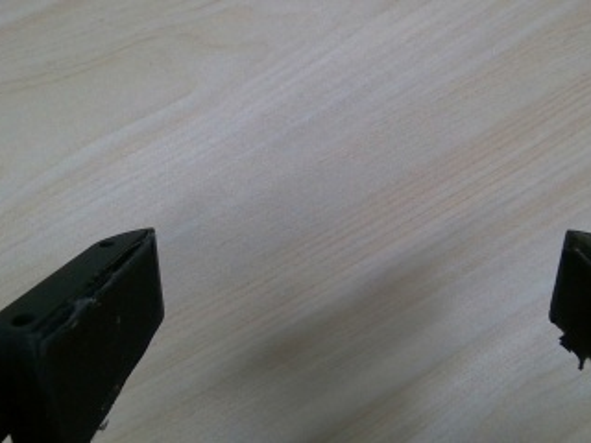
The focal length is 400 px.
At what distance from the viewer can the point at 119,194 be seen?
0.475 feet

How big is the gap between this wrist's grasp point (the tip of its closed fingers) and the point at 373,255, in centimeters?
2.6

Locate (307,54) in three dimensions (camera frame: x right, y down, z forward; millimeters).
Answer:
(5, -63, 151)

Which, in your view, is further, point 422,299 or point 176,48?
point 176,48

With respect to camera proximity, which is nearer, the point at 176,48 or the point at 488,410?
the point at 488,410

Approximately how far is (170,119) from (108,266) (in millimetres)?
88

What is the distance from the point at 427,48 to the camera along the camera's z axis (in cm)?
15.0

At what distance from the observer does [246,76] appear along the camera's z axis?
0.495 ft

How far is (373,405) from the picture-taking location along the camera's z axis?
0.13 m

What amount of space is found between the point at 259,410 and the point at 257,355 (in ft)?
0.06

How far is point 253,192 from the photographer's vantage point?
14.2 centimetres

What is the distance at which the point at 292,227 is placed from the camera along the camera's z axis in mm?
139

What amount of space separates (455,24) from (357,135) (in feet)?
0.20

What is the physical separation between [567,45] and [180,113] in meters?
0.15

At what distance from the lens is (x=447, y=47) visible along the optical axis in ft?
0.49

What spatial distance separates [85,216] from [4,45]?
76mm

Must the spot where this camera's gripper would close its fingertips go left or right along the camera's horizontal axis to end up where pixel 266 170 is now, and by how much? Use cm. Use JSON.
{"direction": "left", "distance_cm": 2.7}

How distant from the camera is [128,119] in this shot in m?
0.15

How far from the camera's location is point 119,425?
0.13m

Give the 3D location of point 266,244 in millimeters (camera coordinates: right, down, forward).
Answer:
(-10, 8, 139)

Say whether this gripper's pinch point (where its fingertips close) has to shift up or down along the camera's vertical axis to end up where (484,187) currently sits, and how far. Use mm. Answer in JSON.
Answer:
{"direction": "up", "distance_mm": 20}

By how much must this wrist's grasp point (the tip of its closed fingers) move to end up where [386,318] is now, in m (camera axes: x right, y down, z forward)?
(0.014, 0.025, 0.019)

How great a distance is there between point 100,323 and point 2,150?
0.12 meters

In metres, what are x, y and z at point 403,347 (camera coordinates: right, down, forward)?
(0.036, 0.042, 0.130)
